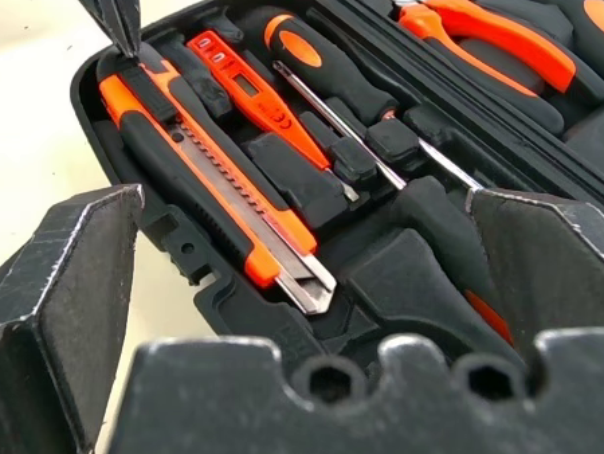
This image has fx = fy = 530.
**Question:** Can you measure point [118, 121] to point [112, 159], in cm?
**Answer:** 1.7 cm.

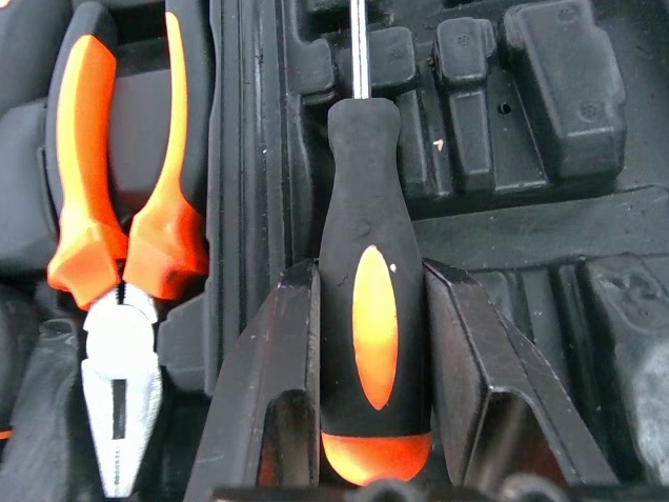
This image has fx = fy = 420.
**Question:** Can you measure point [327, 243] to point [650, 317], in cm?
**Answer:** 7.2 cm.

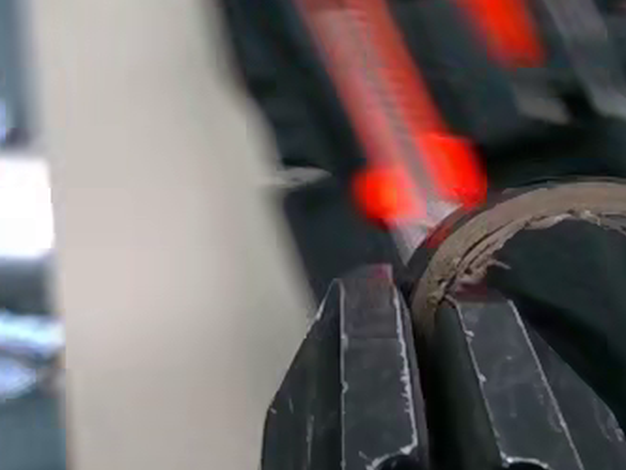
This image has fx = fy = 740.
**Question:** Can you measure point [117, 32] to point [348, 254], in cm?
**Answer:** 12.2 cm.

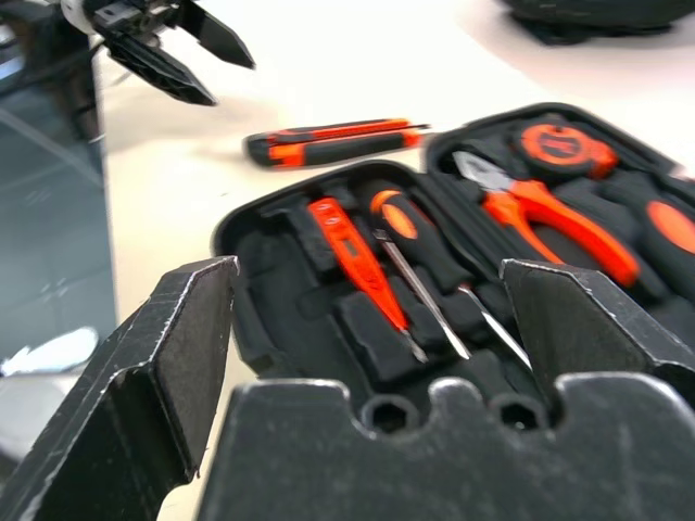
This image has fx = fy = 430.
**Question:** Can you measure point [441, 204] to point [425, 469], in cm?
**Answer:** 23.7 cm.

